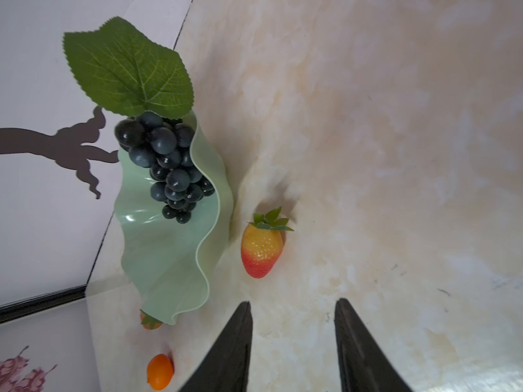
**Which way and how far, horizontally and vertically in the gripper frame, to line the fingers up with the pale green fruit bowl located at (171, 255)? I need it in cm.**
The in-plane displacement from the gripper axis to the pale green fruit bowl located at (171, 255) amounts to 15.9 cm left and 12.3 cm down.

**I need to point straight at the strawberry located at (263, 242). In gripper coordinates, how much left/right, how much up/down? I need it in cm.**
In the tool frame, pointing the fingers straight at the strawberry located at (263, 242) calls for a shift of 2.3 cm left and 3.9 cm down.

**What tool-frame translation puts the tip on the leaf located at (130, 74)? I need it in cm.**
In the tool frame, the leaf located at (130, 74) is offset from the fingertips by 11.0 cm left, 8.4 cm up and 10.8 cm forward.

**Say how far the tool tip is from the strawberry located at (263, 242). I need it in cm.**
The gap between the jaw tips and the strawberry located at (263, 242) is about 9.9 cm.

